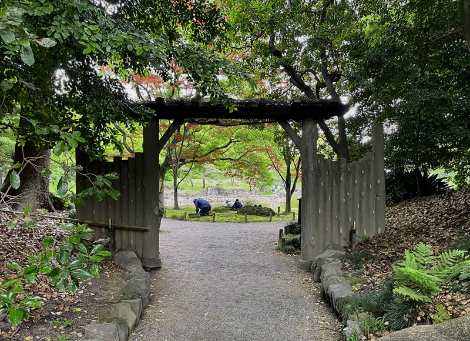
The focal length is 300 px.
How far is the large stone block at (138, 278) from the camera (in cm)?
433.6
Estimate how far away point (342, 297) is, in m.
3.64
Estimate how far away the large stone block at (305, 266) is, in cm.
554.7
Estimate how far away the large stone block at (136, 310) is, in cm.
344.5
